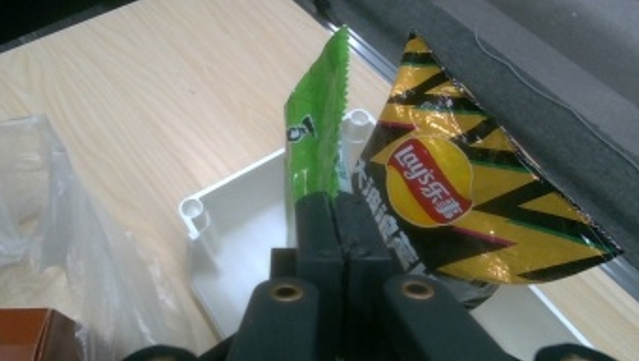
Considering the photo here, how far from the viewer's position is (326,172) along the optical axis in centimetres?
13.2

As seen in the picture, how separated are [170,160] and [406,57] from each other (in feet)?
0.896

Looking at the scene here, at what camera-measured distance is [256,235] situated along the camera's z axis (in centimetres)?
39.1

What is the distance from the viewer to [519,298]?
1.061 feet

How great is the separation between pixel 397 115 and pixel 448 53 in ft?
4.672

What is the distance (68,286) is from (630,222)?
1466 millimetres

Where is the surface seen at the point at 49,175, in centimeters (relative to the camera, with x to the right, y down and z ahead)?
(-17.8, -0.3, 25.6)

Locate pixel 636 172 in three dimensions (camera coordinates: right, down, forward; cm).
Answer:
(100.1, -2.5, 136.3)

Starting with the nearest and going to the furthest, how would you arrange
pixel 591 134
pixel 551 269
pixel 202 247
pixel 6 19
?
1. pixel 551 269
2. pixel 202 247
3. pixel 6 19
4. pixel 591 134

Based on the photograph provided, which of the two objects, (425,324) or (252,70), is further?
(252,70)

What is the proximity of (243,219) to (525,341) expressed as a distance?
0.859 ft

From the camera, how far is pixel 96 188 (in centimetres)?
40.2

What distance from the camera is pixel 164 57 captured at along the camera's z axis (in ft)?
1.661

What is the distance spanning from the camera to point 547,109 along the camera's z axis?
1464 millimetres

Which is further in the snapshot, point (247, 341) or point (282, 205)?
point (282, 205)

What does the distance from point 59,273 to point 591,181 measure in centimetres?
145.8

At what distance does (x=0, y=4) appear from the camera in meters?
1.111

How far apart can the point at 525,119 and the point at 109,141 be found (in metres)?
1.369

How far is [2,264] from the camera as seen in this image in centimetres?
34.2

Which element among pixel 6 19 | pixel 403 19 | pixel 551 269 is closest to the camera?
pixel 551 269

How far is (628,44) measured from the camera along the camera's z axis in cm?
169.5

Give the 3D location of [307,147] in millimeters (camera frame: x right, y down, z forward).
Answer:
(-5, -12, 156)
